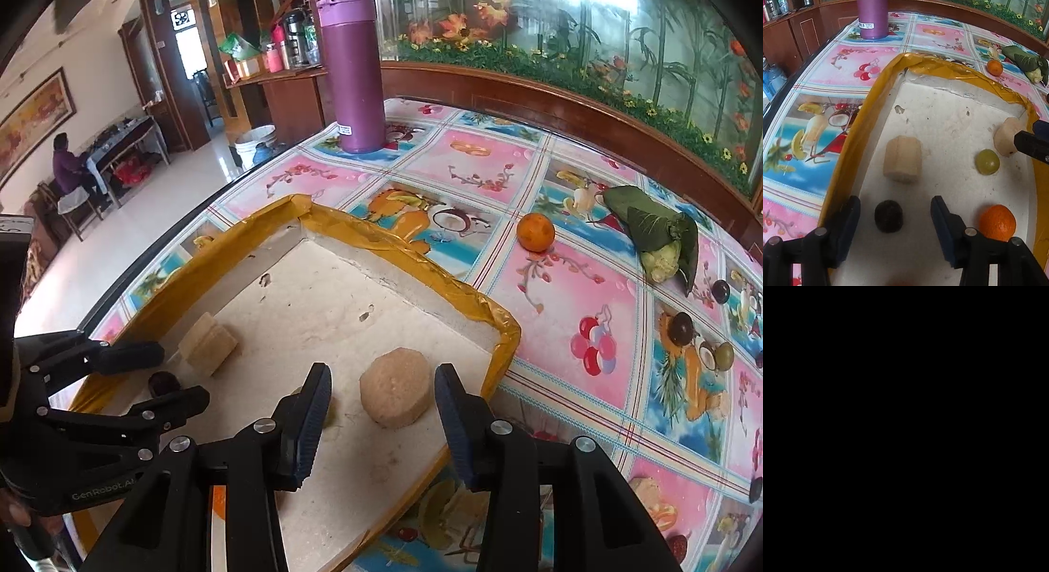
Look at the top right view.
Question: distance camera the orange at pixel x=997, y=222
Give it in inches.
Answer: 4.1 in.

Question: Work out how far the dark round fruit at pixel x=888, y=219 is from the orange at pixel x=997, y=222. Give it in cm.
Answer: 8.5 cm.

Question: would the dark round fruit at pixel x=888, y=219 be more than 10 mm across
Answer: Yes.

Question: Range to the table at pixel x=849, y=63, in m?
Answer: 0.234 m.

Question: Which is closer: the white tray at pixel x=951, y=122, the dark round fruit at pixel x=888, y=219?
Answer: The dark round fruit.

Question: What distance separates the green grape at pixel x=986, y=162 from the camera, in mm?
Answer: 138 mm.

